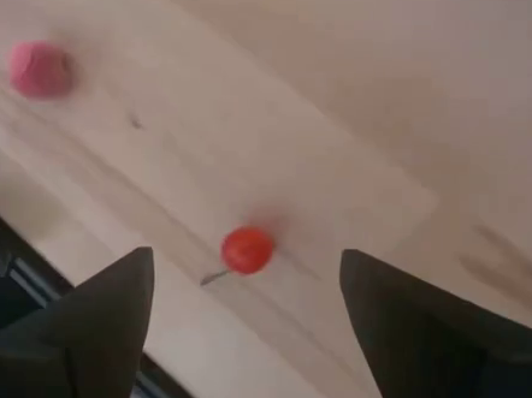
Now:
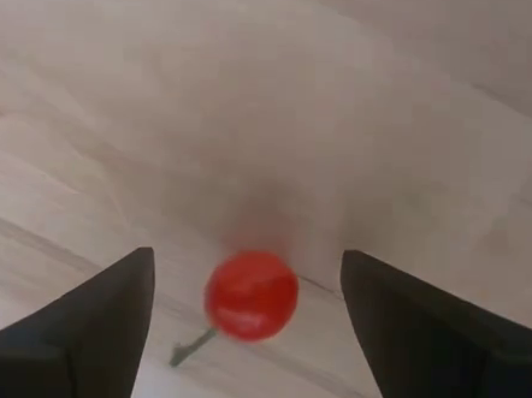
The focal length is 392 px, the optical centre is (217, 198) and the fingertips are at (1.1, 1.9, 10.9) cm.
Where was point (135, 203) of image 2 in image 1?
[196, 187]
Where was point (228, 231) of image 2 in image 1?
[243, 213]
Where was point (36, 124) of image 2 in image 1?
[157, 137]
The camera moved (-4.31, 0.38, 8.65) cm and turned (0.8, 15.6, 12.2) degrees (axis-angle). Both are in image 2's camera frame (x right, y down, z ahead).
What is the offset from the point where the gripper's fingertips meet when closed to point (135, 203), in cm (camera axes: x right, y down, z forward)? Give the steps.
Same point in image 1: (196, 187)
Lens distortion: small
With the camera's turn undone = (196, 187) rotated by (-0.8, -15.6, -12.2) degrees = (84, 209)
Disparity in x = 84 - 135 = -51 px
Pixels from centre = 84 - 217 = -133 px
Depth = (focal length * move right - pixels from centre * move ahead) / disparity = (392 * (-4.31) - (-133) * 8.65) / (-51) = (-1689.52 - (-1150.45)) / (-51) = -539.07 / (-51) = 10.6 cm
Right of the camera = (x - centre x) * depth / focal length = (135 - 217) * 10.6 / 392 = -2.2 cm
Down from the camera = (y - centre y) * depth / focal length = (203 - 198) * 10.6 / 392 = 0.1 cm
From the fingertips = (right, down, depth) - fingertips = (-2.2, 0.1, 10.6) - (1.1, 1.9, 10.9) = (-3.3, -1.8, -0.3) cm
Is that point where the fingertips would close? maybe
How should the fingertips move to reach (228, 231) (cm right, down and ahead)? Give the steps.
Same point in image 1: (243, 213)
Lens distortion: small
With the camera's turn undone = (243, 213) rotated by (-0.8, -15.6, -12.2) degrees = (139, 224)
Disparity in x = 139 - 228 = -89 px
Pixels from centre = 139 - 217 = -78 px
Depth = (focal length * move right - pixels from centre * move ahead) / disparity = (392 * (-4.31) - (-78) * 8.65) / (-89) = (-1689.52 - (-674.7)) / (-89) = -1014.82 / (-89) = 11.4 cm
Right of the camera = (x - centre x) * depth / focal length = (228 - 217) * 11.4 / 392 = 0.3 cm
Down from the camera = (y - centre y) * depth / focal length = (231 - 198) * 11.4 / 392 = 1.0 cm
From the fingertips = (right, down, depth) - fingertips = (0.3, 1.0, 11.4) - (1.1, 1.9, 10.9) = (-0.8, -0.9, 0.5) cm
Is that point where the fingertips would close? maybe
